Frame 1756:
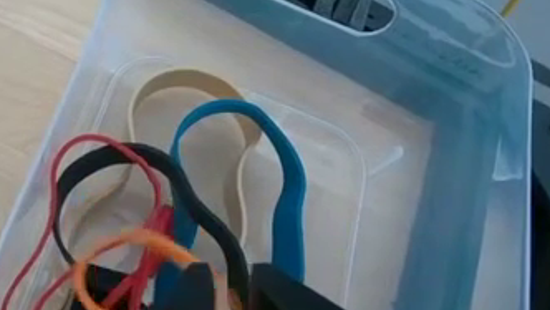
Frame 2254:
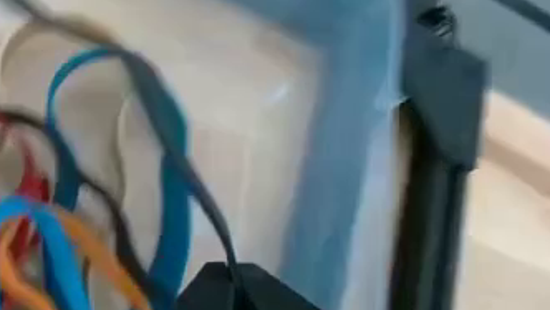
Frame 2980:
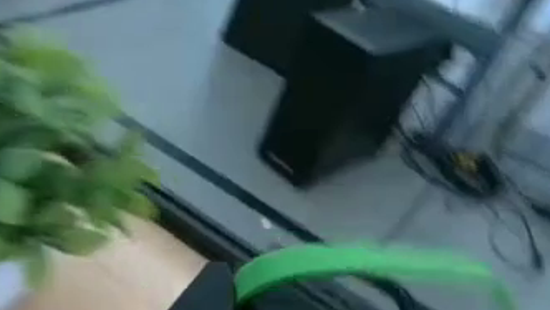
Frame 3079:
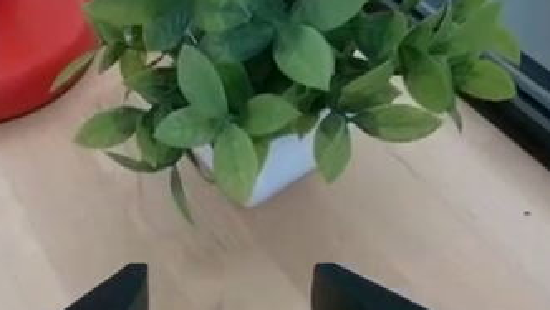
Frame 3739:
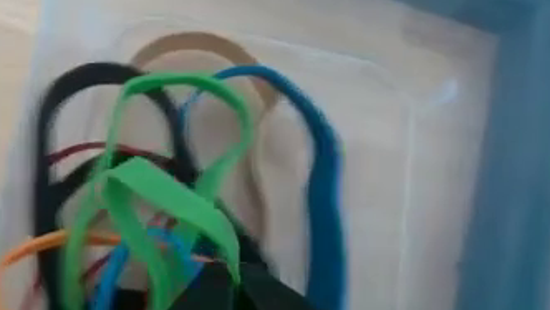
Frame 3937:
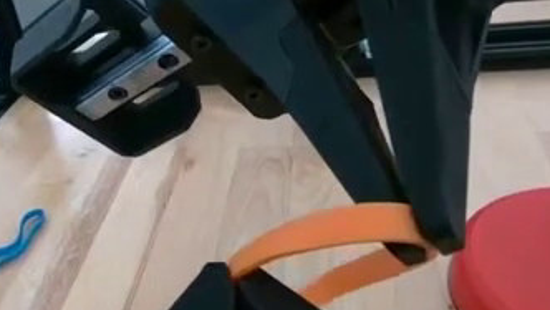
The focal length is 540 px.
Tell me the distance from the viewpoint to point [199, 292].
About 8.7 cm.
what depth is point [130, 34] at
About 15.7 cm.
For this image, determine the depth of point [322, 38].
About 12.0 cm.
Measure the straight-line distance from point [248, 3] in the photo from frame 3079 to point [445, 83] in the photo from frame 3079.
About 6.9 cm.
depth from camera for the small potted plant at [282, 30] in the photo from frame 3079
About 16.8 cm.
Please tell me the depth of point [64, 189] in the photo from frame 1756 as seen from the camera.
About 16.7 cm.
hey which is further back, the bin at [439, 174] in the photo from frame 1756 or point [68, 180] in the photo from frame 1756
The bin at [439, 174] in the photo from frame 1756.
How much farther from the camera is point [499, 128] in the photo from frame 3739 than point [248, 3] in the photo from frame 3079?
5.4 cm.
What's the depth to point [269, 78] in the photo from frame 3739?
About 18.0 cm.
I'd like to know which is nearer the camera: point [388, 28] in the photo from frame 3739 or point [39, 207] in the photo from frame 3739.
Point [39, 207] in the photo from frame 3739.
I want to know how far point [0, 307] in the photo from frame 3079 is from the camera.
About 22.7 cm.
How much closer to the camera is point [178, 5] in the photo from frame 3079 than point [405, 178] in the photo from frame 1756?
8.5 cm.
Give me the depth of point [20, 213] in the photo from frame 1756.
About 18.0 cm.
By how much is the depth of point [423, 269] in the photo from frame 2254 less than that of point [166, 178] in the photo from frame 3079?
3.7 cm.
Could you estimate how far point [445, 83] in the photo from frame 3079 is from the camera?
About 18.4 cm.
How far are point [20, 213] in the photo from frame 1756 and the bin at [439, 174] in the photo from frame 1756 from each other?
About 18.4 cm.
